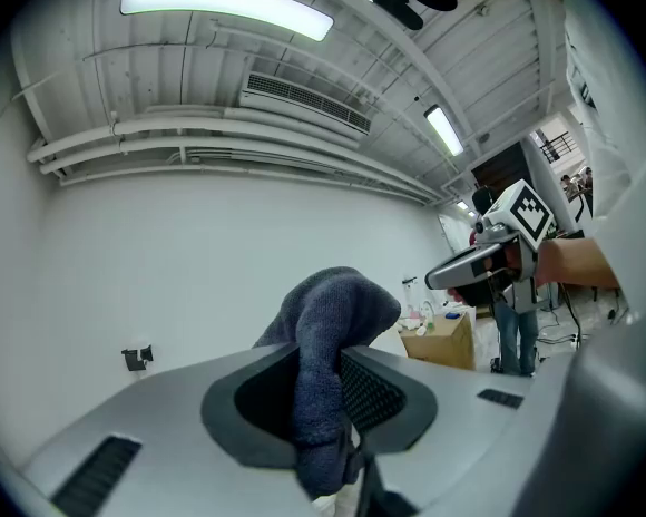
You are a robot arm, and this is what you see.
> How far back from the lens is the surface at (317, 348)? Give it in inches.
It's roughly 3.8 inches from the lens.
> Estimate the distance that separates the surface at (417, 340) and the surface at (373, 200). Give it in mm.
~2006 millimetres
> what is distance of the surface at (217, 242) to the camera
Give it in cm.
The depth is 113.4 centimetres.
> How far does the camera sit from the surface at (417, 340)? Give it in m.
The depth is 1.177 metres.
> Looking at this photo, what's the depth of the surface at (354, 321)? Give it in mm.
That's 111 millimetres.
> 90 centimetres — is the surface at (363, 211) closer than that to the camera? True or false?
false
